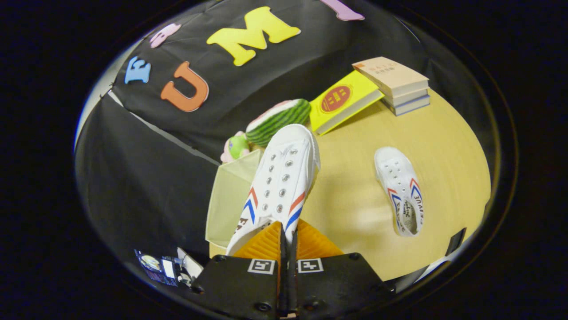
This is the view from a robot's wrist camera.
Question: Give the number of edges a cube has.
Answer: Twelve edges

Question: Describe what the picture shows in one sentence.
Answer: A fisheye view shows a gripper at a white shoe, with another shoe, books and a watermelon-like plush on a light wooden table, and colorful letters on a black backdrop.

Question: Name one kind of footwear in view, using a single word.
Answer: Sneakers

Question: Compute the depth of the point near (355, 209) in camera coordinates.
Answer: Roughly 317 millimetres.

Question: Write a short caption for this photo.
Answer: A gripper holds a white sneaker above a wooden table while its match sits nearby.

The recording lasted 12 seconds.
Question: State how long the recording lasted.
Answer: 12 seconds

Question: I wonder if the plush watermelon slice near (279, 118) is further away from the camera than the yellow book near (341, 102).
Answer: yep

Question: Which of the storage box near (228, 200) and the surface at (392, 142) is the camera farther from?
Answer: The storage box near (228, 200) is further.

